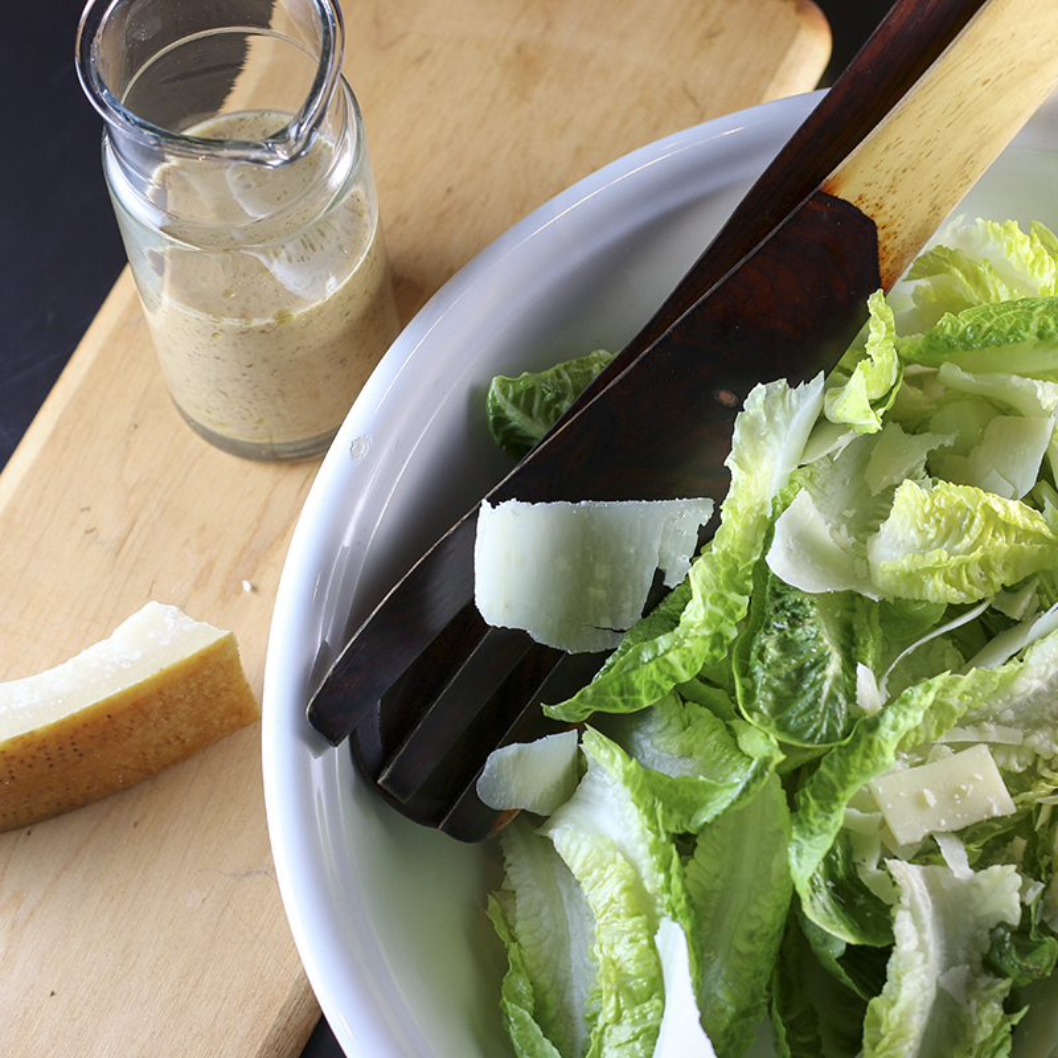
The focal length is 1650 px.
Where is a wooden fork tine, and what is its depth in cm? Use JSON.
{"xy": [517, 730], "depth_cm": 44.0}
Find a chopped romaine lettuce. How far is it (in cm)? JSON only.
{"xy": [537, 401], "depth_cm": 46.2}
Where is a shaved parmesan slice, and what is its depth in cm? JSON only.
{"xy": [579, 565], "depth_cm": 42.5}
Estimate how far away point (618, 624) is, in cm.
43.1
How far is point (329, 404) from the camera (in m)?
0.514
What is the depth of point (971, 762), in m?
0.409
